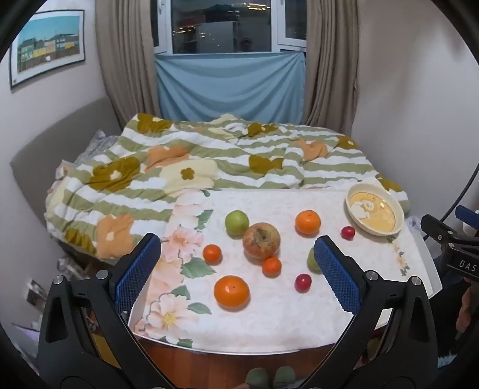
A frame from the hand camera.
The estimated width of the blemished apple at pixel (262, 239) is 6.9 cm.
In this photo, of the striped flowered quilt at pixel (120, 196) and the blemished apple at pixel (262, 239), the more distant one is the striped flowered quilt.
